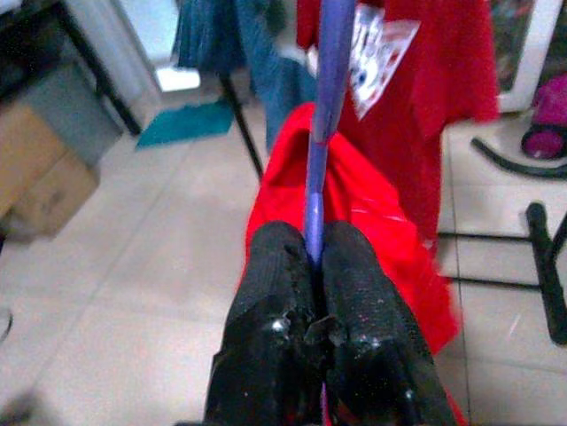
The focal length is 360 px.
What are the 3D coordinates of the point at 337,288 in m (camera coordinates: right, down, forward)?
(0.010, 0.015, 0.067)

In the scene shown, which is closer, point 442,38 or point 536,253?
point 442,38

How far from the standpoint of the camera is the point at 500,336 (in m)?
0.767

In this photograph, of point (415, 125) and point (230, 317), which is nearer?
point (230, 317)

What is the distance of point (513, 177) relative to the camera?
103.2 cm

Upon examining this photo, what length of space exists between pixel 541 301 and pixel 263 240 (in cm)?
94.0

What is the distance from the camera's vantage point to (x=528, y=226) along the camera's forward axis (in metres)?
0.903

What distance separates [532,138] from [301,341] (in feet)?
3.950

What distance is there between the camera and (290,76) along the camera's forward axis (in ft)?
1.772

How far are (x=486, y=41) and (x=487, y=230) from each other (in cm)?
66.2

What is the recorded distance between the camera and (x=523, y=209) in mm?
946

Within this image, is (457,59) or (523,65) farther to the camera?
(523,65)

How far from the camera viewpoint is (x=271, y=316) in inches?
2.28

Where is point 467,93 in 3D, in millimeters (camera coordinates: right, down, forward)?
(232, -143, 447)

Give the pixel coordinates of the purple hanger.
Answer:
(326, 106)

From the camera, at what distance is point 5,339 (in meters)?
1.119

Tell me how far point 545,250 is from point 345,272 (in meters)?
0.970

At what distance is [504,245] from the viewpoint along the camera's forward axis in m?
0.892
